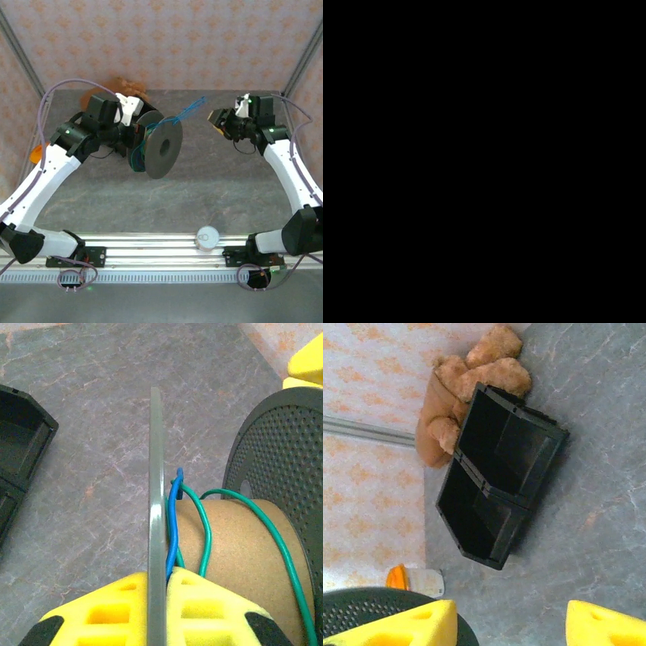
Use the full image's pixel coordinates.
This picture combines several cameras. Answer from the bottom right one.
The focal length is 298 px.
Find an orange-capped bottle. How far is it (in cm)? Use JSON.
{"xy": [414, 580], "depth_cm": 64.4}
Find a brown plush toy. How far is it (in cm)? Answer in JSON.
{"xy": [478, 376], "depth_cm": 48.0}
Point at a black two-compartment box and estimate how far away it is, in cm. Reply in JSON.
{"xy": [497, 486], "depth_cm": 42.8}
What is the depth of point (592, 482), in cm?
38.0
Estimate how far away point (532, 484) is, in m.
0.417
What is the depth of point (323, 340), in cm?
51.3
